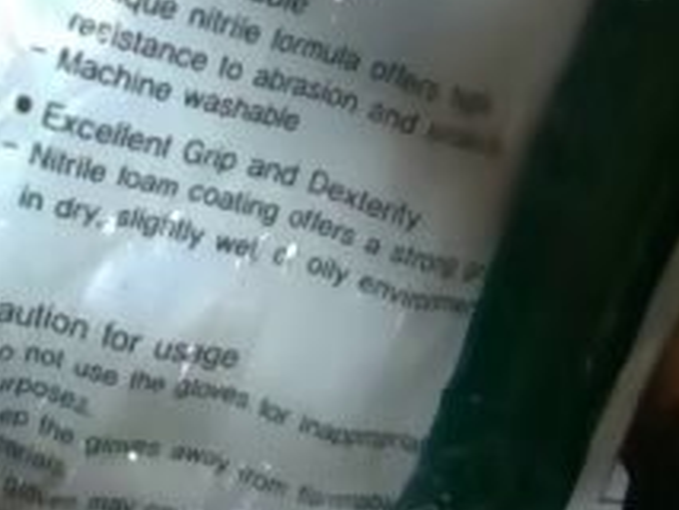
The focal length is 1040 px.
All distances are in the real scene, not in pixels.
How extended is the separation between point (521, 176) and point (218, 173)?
1.06 inches

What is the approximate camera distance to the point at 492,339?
97 millimetres

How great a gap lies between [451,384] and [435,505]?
0.012m

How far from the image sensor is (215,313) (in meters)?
0.088

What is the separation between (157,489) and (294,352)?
17 millimetres

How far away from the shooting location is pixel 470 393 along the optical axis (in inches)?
3.84

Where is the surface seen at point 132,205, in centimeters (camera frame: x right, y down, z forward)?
(-1.7, -0.4, 8.4)

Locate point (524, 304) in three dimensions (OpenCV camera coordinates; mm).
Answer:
(17, 4, 97)

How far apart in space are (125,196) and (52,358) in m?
0.015

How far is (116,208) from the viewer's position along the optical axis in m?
0.084

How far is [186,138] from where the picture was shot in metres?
0.083

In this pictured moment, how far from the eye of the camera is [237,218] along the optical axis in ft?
0.283

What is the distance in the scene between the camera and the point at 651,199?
0.320 feet

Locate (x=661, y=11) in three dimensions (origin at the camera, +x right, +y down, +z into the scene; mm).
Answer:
(28, -22, 91)

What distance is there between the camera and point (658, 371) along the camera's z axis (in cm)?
10.4

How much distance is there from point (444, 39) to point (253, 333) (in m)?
0.029

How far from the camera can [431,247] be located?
0.300 ft
